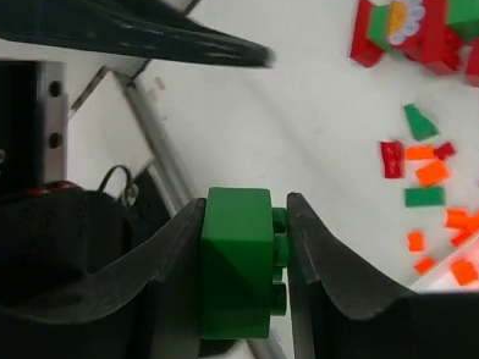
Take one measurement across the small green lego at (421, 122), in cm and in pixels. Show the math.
True size ≈ 3.1 cm
Endpoints: (415, 106), (427, 139)
Size in pixels = √((427 − 415)² + (139 − 106)²) = 35 px
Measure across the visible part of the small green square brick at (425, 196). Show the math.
True size ≈ 3.2 cm
Endpoints: (404, 198), (443, 196)
Size in pixels = √((443 − 404)² + (198 − 196)²) = 39 px
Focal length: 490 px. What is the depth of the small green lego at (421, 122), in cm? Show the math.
Distance from the camera = focal length × true size / size in pixels = 490 × 3.1 / 35 = 43.4 cm
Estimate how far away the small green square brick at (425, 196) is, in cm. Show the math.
Distance from the camera = focal length × true size / size in pixels = 490 × 3.2 / 39 = 40.2 cm
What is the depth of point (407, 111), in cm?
43.2
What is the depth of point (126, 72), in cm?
76.3
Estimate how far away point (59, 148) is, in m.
0.190
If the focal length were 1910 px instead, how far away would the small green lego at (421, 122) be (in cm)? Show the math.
Distance from the camera = focal length × true size / size in pixels = 1910 × 3.1 / 35 = 169.2 cm
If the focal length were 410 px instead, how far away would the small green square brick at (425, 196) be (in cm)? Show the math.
Distance from the camera = focal length × true size / size in pixels = 410 × 3.2 / 39 = 33.6 cm
